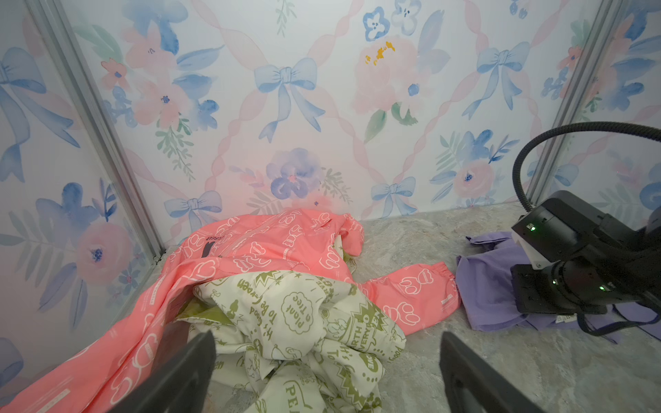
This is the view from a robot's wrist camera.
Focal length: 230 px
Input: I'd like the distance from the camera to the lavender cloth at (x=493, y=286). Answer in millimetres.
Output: 439 millimetres
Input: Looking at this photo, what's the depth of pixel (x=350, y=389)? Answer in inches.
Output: 10.7 inches
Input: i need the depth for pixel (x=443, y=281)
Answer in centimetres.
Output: 44.7 centimetres
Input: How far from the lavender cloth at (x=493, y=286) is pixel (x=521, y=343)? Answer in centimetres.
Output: 9.4 centimetres
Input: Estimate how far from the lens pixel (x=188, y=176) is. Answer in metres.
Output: 0.586 metres
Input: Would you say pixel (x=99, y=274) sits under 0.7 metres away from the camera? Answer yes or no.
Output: yes
